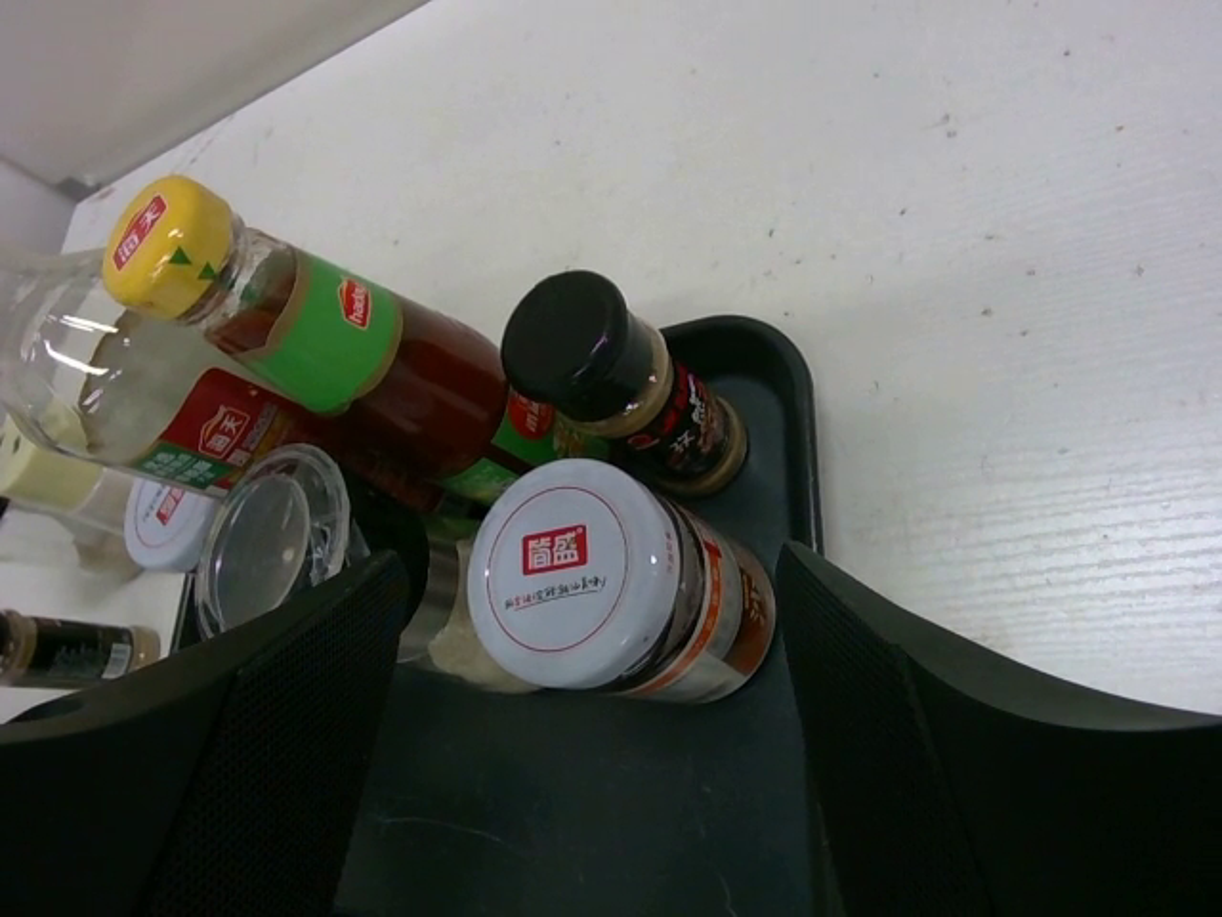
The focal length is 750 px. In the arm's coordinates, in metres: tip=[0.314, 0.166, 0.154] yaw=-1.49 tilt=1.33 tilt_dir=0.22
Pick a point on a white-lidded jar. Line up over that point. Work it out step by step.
White-lidded jar: pixel (600, 587)
Going straight down, the gripper lands at: (801, 658)
Offset right in the image: about -0.021 m
Offset up in the image: about 0.006 m
Image right, in the arm's axes = (cos(yaw), sin(yaw)) = (cos(-1.49), sin(-1.49)) = (0.081, -0.997)
Image up, in the arm's axes = (-sin(yaw), cos(yaw)) = (0.997, 0.081)
Move = offset right * image right + offset up * image up = -0.021 * (0.081, -0.997) + 0.006 * (0.997, 0.081) = (0.004, 0.021) m
New position = tip + move = (0.314, 0.166) + (0.004, 0.021) = (0.318, 0.187) m
Length of the move = sqrt(0.004^2 + 0.021^2) = 0.021 m
Lined up already (within 0.02 m)? 0.021 >= 0.02, so no
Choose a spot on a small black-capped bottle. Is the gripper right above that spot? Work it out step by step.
Small black-capped bottle: pixel (579, 354)
Going straight down, the gripper lands at: (801, 658)
Offset right in the image: about -0.020 m
Offset up in the image: about 0.068 m
Image right, in the arm's axes = (cos(yaw), sin(yaw)) = (cos(-1.49), sin(-1.49)) = (0.081, -0.997)
Image up, in the arm's axes = (-sin(yaw), cos(yaw)) = (0.997, 0.081)
Move = offset right * image right + offset up * image up = -0.020 * (0.081, -0.997) + 0.068 * (0.997, 0.081) = (0.066, 0.025) m
New position = tip + move = (0.314, 0.166) + (0.066, 0.025) = (0.380, 0.191) m
Length of the move = sqrt(0.066^2 + 0.025^2) = 0.071 m
Lined up (within 0.02 m)? 0.071 >= 0.02, so no
